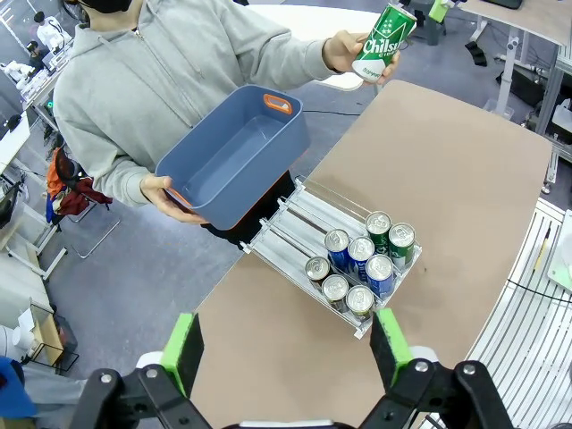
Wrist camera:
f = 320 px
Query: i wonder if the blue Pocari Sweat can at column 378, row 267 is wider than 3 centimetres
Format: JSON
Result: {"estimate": true}
